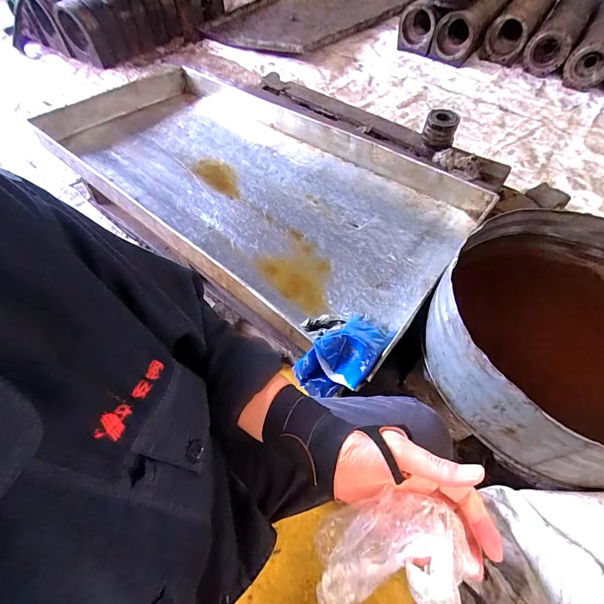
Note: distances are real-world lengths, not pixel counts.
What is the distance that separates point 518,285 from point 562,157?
2.318 ft

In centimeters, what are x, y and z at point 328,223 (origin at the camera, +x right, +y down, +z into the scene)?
(8.0, -23.3, 100.3)

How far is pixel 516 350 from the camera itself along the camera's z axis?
884mm

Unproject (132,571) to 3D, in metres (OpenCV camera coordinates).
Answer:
(-0.109, 0.174, 0.217)

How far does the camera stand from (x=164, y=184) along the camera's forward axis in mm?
1152

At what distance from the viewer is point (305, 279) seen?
36.19 inches

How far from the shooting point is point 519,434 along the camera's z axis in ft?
1.826

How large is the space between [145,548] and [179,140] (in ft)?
4.526

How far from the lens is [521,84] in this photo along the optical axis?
133.5 centimetres

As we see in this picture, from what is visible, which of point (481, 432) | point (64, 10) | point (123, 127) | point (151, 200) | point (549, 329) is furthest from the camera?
point (64, 10)

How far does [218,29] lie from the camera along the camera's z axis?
2232 millimetres

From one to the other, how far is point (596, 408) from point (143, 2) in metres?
2.775

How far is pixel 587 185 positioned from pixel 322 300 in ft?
3.311

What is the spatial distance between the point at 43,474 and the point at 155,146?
4.366ft

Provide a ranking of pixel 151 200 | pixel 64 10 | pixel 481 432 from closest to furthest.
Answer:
pixel 481 432 → pixel 151 200 → pixel 64 10

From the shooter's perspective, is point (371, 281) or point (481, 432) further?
point (371, 281)

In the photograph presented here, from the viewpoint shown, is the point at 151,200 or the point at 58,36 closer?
the point at 151,200

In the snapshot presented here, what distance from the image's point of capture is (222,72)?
1912 millimetres

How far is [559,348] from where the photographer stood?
2.754 ft

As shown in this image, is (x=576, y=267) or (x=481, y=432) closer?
(x=481, y=432)

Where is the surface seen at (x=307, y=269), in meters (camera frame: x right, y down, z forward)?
(0.017, -0.091, 0.940)

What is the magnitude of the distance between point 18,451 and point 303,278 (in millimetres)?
787

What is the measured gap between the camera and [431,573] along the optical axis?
0.748 ft
